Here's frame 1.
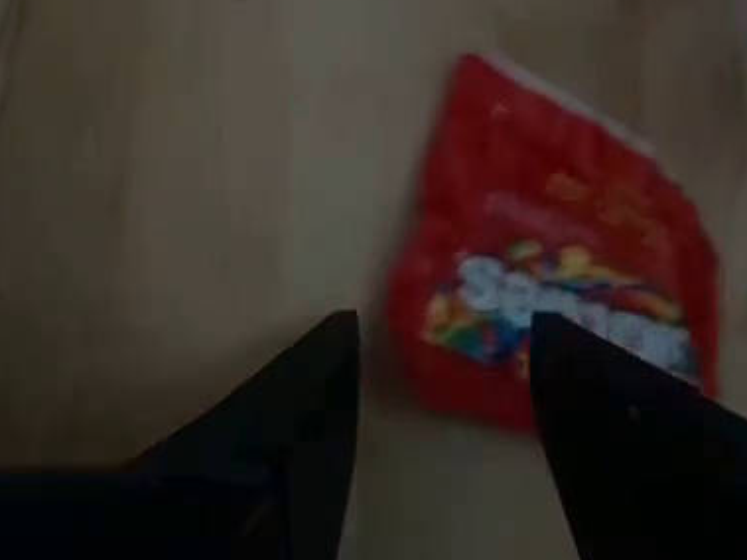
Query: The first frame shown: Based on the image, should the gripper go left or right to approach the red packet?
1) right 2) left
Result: 1
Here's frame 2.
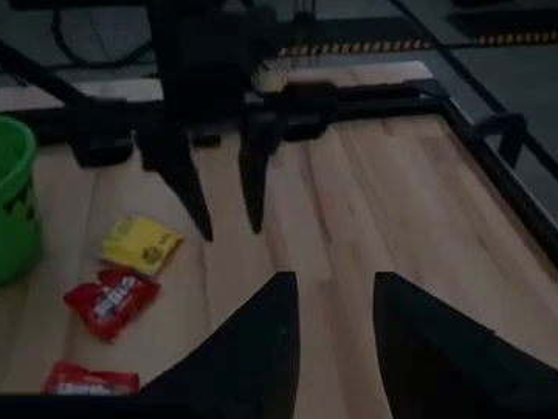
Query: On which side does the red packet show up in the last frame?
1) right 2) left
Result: 2
